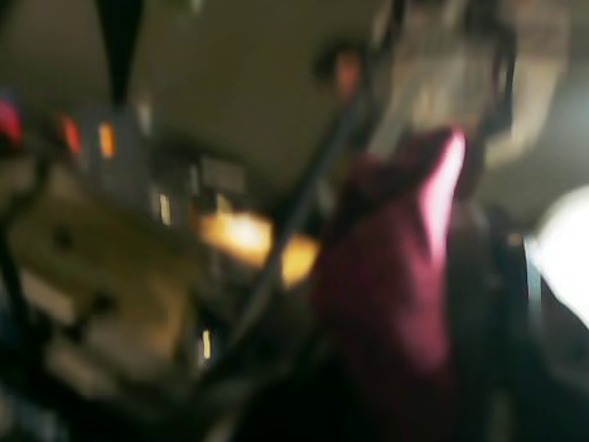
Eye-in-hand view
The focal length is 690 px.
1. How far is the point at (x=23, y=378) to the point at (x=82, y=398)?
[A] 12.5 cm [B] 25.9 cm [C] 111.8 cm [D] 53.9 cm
[A] 12.5 cm
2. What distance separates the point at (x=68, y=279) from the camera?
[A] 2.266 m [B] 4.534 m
[A] 2.266 m
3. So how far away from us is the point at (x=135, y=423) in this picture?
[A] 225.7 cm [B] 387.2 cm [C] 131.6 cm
[C] 131.6 cm
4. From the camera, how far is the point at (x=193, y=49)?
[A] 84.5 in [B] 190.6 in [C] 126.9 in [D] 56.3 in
[C] 126.9 in
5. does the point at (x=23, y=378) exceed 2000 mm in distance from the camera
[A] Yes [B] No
[B] No
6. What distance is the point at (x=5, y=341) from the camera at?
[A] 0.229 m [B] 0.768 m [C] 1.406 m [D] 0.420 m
[C] 1.406 m
